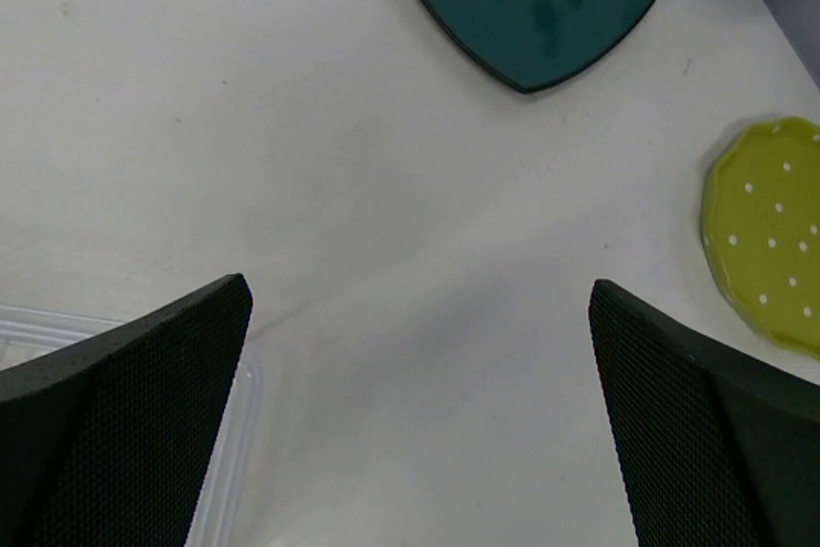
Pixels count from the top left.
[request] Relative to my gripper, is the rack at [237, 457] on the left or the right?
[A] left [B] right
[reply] A
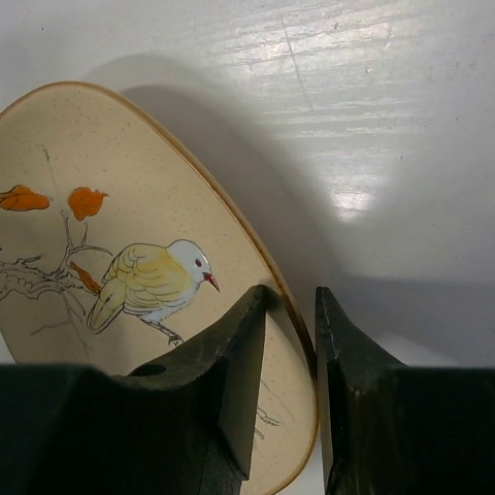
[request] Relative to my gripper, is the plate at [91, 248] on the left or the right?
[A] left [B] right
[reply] A
